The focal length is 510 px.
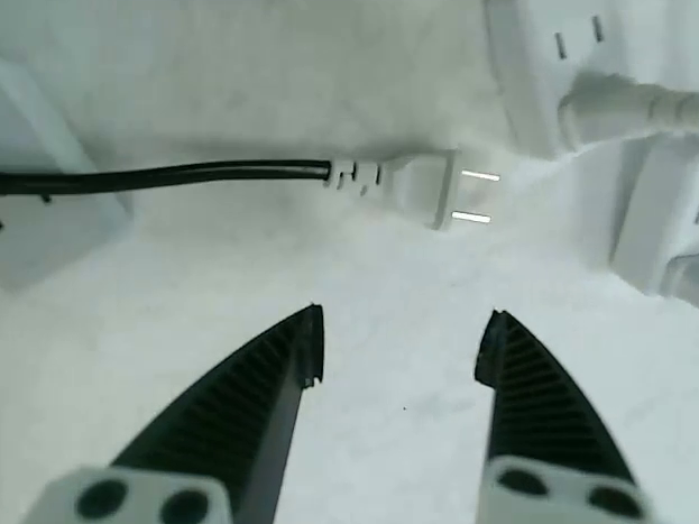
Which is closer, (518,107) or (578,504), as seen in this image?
(578,504)

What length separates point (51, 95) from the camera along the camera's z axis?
129mm

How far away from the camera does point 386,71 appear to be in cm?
15.1

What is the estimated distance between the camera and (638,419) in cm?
21.2

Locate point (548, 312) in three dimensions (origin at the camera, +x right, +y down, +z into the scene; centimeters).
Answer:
(7.2, 1.8, 18.7)

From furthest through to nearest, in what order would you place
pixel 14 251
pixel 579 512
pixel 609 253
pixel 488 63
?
1. pixel 609 253
2. pixel 488 63
3. pixel 14 251
4. pixel 579 512

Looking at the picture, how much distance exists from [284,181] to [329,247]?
2.5 cm

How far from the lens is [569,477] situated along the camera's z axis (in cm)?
7.6

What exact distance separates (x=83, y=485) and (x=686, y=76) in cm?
21.2

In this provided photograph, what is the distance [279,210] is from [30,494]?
0.371 ft

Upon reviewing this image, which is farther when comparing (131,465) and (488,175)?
(488,175)

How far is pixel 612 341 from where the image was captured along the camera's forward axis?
0.650ft

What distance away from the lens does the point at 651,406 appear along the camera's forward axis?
0.212m

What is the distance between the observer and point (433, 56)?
0.153 meters

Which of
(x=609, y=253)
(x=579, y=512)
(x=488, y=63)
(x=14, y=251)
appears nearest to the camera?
(x=579, y=512)

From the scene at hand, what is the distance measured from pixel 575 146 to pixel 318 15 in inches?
3.40

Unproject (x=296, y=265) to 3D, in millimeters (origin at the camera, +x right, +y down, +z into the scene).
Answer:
(-16, 1, 157)

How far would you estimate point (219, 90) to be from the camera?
0.140m

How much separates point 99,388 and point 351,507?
0.315ft

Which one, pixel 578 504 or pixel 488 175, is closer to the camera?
pixel 578 504

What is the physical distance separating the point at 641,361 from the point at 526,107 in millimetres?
116

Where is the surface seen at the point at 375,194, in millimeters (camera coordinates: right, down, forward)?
(8, -21, 159)

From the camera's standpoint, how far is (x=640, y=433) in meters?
0.214
